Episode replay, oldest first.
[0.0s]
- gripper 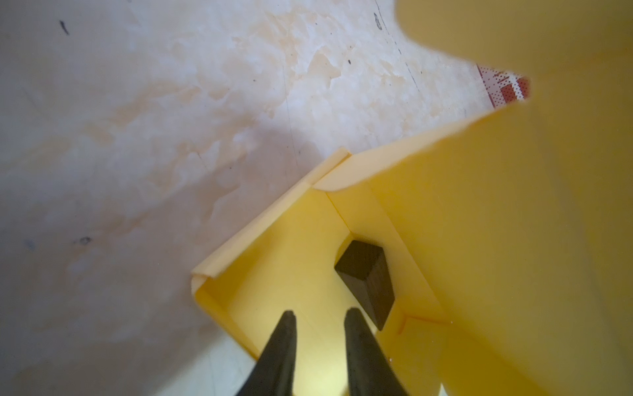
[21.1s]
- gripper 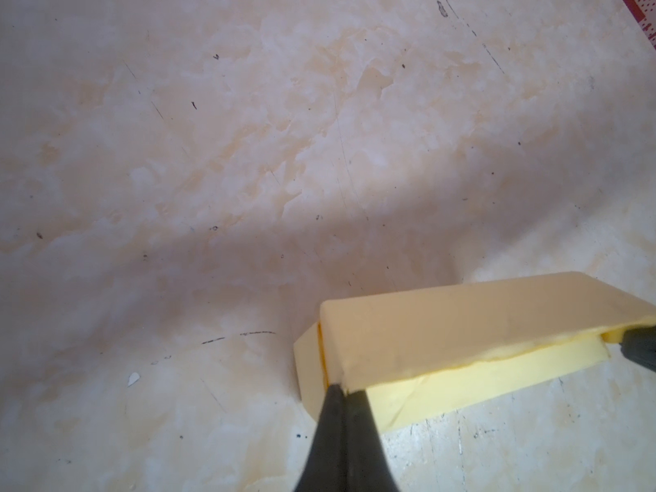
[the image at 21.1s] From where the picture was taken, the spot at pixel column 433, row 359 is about 95 millimeters away.
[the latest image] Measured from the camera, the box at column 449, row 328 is 110 millimeters away.
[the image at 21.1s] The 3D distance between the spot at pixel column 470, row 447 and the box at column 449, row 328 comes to 171 millimeters.
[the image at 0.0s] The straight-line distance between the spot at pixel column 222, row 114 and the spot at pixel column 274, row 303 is 114 millimeters.
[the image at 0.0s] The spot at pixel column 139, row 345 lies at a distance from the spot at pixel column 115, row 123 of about 97 millimeters.
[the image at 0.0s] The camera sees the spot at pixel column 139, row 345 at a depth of 97 millimeters.
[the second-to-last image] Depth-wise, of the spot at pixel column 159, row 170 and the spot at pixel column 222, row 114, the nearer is the spot at pixel column 159, row 170.
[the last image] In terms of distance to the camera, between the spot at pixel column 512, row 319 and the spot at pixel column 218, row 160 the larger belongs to the spot at pixel column 218, row 160.
